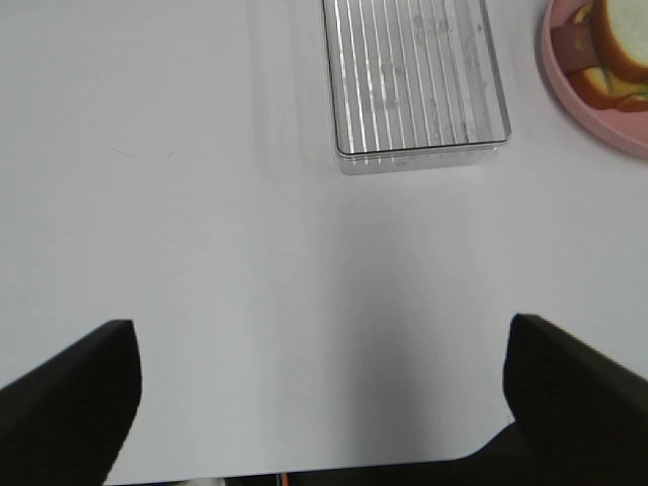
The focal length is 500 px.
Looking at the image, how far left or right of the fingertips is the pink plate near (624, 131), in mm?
258 millimetres right

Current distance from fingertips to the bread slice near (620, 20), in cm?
about 40.9 centimetres

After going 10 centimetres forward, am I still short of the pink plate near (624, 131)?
yes

